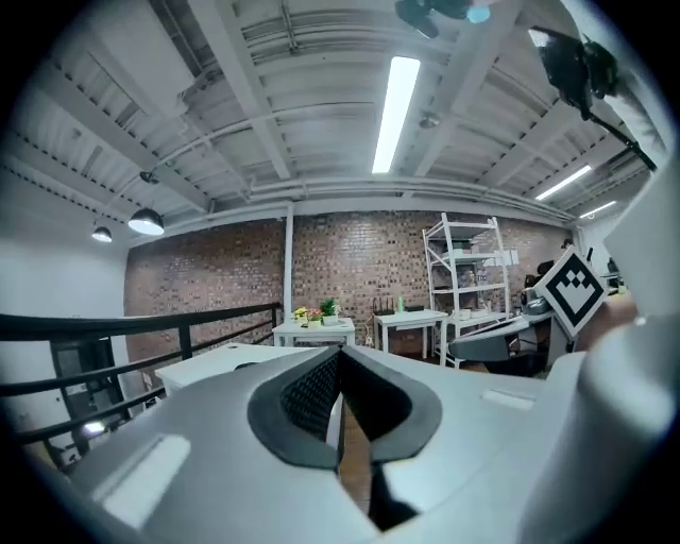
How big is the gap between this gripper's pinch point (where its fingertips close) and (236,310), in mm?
1519

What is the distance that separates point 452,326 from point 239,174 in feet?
12.774

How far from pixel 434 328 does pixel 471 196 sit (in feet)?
7.530

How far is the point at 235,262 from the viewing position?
2.407 metres

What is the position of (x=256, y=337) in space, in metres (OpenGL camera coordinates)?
(-1.298, -1.097, -2.234)

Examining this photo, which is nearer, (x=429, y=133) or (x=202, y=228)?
(x=429, y=133)

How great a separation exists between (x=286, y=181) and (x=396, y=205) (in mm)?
1745

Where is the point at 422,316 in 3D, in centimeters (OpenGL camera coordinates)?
(97.9, -57.3, -172.4)

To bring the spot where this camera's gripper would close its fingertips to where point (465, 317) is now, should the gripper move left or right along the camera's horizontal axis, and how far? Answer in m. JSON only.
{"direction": "right", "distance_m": 1.558}

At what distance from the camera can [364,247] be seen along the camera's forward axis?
2375mm

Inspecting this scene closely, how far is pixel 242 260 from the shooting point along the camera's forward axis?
94.80 inches

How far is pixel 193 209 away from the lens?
264.0 cm

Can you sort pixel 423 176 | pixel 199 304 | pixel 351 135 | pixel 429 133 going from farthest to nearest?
pixel 199 304 → pixel 423 176 → pixel 351 135 → pixel 429 133

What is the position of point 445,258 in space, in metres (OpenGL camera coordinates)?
(1.407, 0.118, -1.892)

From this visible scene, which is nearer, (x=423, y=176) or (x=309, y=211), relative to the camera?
(x=423, y=176)

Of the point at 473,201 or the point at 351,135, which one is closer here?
the point at 351,135

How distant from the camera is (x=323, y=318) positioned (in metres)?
1.583

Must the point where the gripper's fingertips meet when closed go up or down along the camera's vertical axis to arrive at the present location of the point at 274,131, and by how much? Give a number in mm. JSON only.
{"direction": "up", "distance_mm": 1538}

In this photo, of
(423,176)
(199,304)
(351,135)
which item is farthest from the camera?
(199,304)

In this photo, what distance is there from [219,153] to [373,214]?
7.457 ft

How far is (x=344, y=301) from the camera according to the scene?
7.416ft

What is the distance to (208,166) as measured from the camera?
5.716 ft

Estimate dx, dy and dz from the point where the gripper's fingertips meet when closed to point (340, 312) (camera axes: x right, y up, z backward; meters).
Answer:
(0.008, -0.595, -2.125)

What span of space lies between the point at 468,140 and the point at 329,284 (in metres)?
2.847

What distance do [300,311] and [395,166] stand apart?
2484 millimetres

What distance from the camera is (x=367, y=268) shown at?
2325 millimetres

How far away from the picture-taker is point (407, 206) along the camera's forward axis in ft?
8.033
